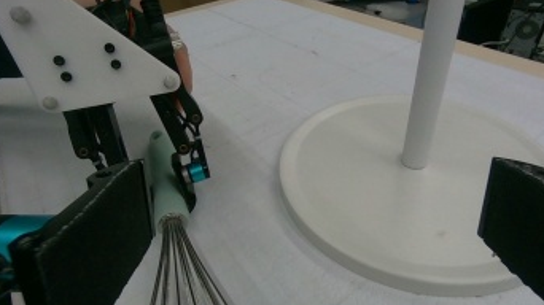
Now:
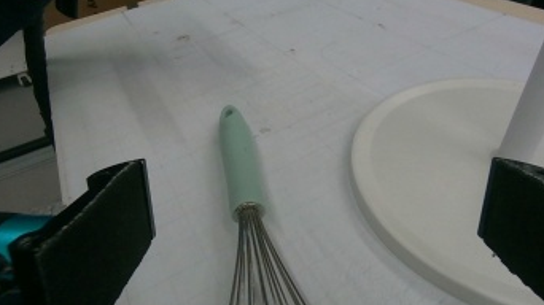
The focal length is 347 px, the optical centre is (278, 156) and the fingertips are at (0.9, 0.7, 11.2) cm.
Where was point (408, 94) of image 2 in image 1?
[332, 110]
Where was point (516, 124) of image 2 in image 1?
[411, 129]
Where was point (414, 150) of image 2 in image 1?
[334, 157]
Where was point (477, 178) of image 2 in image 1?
[388, 178]
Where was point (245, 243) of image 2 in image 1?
[168, 250]
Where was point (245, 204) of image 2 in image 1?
[168, 215]
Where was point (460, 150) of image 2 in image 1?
[373, 155]
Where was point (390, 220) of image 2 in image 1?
[311, 217]
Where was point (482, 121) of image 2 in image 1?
[393, 130]
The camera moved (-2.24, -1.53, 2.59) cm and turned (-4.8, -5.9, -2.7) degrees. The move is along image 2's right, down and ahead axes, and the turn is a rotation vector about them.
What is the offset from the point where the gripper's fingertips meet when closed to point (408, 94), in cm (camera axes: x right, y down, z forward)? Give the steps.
Match in image 1: (332, 110)
Lens distortion: small
Corrected for the turn = (332, 110) rotated by (4.8, 5.9, 2.7) degrees = (373, 82)
Disparity in x = 373 - 408 = -35 px
Pixels from centre = 373 - 278 = 95 px
Depth = (focal length * move right - pixels from centre * move ahead) / disparity = (347 * (-2.24) - 95 * 2.59) / (-35) = (-777.28 - 246.05) / (-35) = -1023.33 / (-35) = 29.2 cm
Right of the camera = (x - centre x) * depth / focal length = (408 - 278) * 29.2 / 347 = 10.9 cm
Down from the camera = (y - centre y) * depth / focal length = (94 - 156) * 29.2 / 347 = -5.2 cm
Offset = (right, down, depth) - fingertips = (10.9, -5.2, 29.2) - (0.9, 0.7, 11.2) = (10.0, -5.9, 18.0) cm
Between the fingers? no
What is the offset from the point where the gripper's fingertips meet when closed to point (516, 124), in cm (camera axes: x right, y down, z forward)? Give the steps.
Match in image 1: (411, 129)
Lens distortion: small
Corrected for the turn = (411, 129) rotated by (4.8, 5.9, 2.7) degrees = (457, 105)
Disparity in x = 457 - 516 = -59 px
Pixels from centre = 457 - 278 = 179 px
Depth = (focal length * move right - pixels from centre * move ahead) / disparity = (347 * (-2.24) - 179 * 2.59) / (-59) = (-777.28 - 463.61) / (-59) = -1240.89 / (-59) = 21.0 cm
Right of the camera: about 14.6 cm
Down from the camera: about -2.0 cm
Offset = (right, down, depth) - fingertips = (14.6, -2.0, 21.0) - (0.9, 0.7, 11.2) = (13.7, -2.7, 9.8) cm
Between the fingers? no
